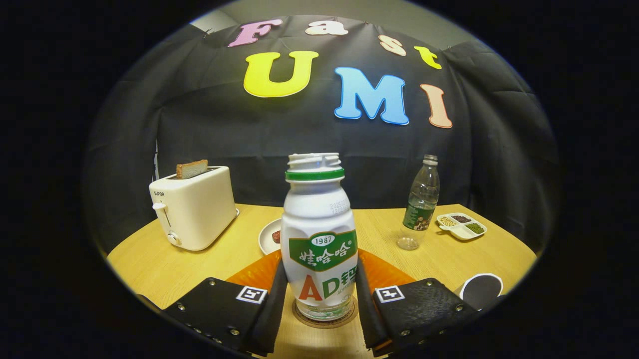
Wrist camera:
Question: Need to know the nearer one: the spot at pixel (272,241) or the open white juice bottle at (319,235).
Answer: open white juice bottle at (319,235)

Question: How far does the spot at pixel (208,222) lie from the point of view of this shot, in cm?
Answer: 25.4

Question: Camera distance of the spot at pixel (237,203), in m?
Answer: 0.586

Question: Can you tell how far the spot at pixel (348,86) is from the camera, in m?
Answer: 0.511

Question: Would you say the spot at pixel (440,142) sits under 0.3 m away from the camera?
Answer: no

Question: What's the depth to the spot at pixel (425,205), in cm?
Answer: 27.0

